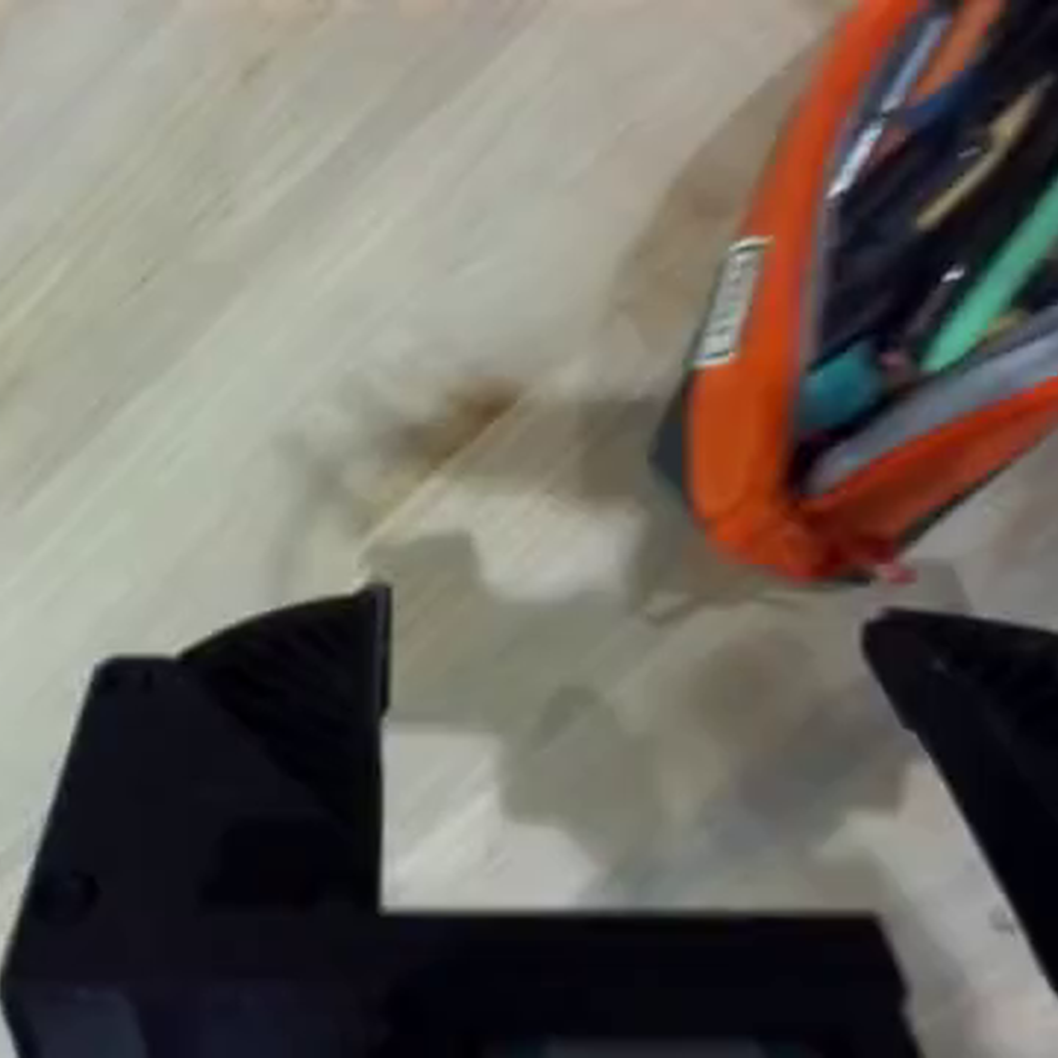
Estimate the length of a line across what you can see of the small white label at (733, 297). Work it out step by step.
Actual size ≈ 3.5 cm
Opposite edges: (711, 365), (753, 239)
Size in pixels = √((753 - 711)² + (365 - 239)²) = 133 px
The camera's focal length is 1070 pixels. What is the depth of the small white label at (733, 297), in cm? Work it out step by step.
Depth = focal length × actual size / size in pixels = 1070 × 3.5 / 133 = 28.2 cm
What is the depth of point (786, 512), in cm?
26.8
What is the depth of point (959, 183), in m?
0.29
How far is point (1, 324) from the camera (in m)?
0.39
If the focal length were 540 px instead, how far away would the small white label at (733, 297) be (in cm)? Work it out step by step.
Depth = focal length × actual size / size in pixels = 540 × 3.5 / 133 = 14.2 cm
